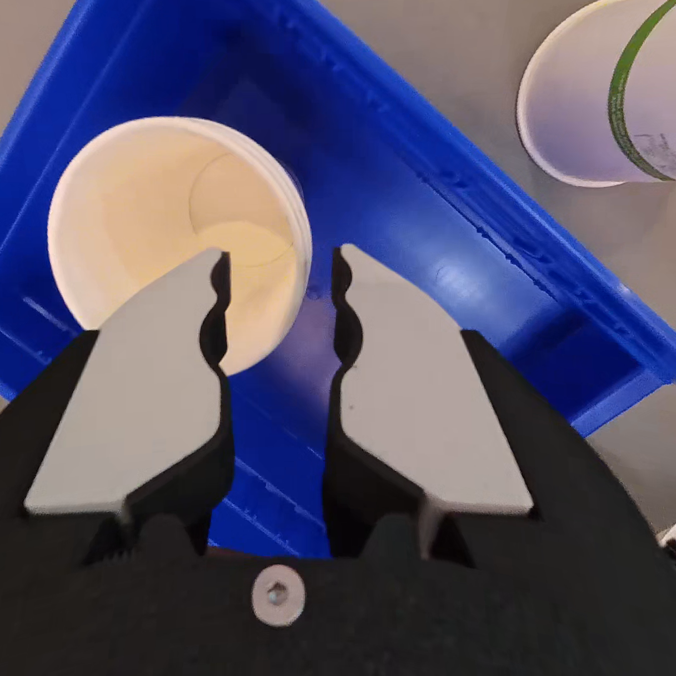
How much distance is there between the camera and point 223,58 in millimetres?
220

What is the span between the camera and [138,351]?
84mm

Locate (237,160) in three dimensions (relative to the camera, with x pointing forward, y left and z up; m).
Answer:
(0.153, 0.038, 0.066)

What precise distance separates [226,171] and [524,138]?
0.166 metres

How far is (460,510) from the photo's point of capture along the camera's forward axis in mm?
67

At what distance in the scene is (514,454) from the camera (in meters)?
0.075

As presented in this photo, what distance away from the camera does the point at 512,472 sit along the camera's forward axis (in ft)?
0.237

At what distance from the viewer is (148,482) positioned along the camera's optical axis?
6.4 cm

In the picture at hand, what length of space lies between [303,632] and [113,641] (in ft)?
0.063

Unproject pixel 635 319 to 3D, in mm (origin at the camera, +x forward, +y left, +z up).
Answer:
(183, -109, 10)

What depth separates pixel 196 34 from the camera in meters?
0.191

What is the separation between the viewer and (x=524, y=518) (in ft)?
0.222

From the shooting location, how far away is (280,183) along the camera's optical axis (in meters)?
0.130

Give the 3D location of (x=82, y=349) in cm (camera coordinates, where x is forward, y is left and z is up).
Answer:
(8.3, 5.1, -0.2)
